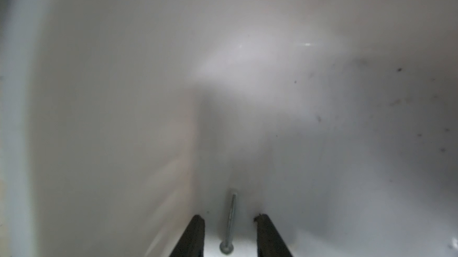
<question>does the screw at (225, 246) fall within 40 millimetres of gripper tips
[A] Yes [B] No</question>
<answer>A</answer>
